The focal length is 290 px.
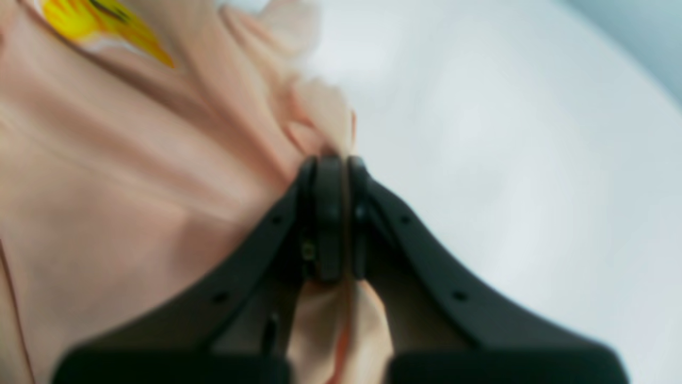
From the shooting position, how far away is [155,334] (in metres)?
0.048

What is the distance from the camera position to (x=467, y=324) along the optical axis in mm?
51

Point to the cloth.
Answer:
[133, 176]

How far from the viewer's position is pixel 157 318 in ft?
0.170

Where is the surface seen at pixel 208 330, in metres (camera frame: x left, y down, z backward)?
(0.023, 0.023, -0.049)

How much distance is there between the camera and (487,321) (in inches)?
2.06

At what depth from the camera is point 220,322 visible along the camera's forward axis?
5.1 cm

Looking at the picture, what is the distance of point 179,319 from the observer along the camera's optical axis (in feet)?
0.170

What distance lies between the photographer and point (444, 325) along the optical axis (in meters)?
0.055

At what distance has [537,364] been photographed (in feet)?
0.119

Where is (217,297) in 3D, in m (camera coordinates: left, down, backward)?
(0.025, 0.021, -0.058)
